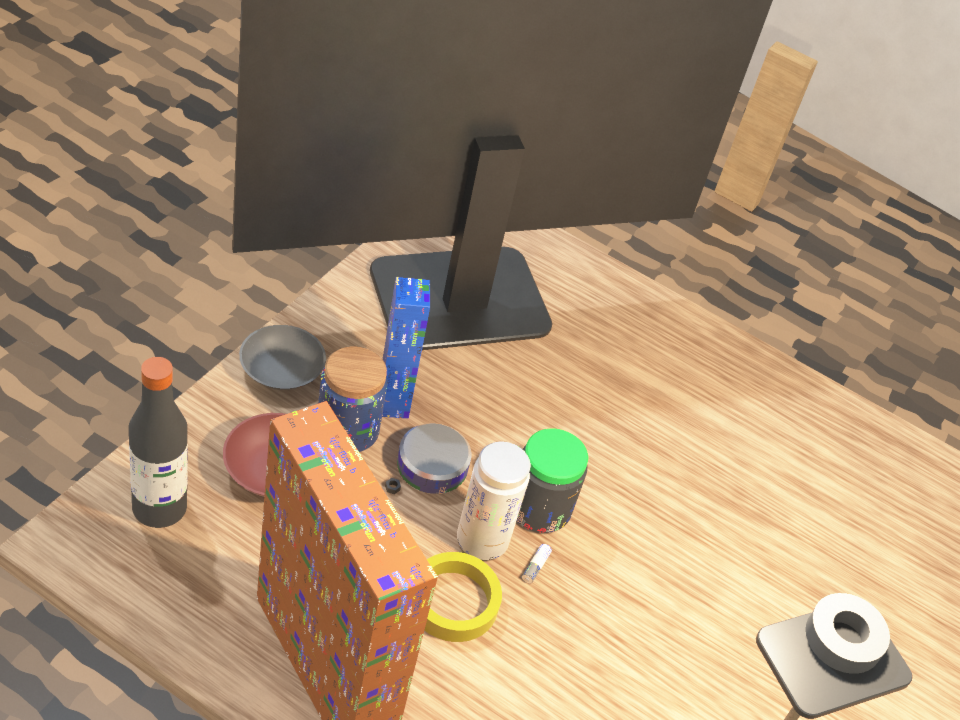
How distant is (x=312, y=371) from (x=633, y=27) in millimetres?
561

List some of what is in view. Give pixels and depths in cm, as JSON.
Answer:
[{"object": "battery", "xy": [536, 563], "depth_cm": 150.7}, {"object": "jar", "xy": [552, 479], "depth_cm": 148.0}]

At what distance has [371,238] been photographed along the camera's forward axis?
5.432 ft

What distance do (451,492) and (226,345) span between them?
135.7 cm

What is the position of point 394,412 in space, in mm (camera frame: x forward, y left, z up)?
(1627, 104, -64)

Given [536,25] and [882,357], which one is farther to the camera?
[882,357]

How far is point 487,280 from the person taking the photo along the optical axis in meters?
1.734

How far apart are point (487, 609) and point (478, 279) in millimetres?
468

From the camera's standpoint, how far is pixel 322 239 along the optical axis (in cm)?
163.3

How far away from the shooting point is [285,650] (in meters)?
1.394

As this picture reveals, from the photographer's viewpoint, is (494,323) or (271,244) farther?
(494,323)

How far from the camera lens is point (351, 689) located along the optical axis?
1.238 metres

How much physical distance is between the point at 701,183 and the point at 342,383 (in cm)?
56.7

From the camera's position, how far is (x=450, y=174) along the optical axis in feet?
5.291

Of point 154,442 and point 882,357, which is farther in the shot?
point 882,357

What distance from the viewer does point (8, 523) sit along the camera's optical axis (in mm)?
2444

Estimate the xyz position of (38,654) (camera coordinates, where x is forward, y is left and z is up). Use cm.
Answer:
(228.1, 75.2, -50.1)

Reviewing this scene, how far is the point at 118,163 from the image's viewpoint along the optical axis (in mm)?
3148
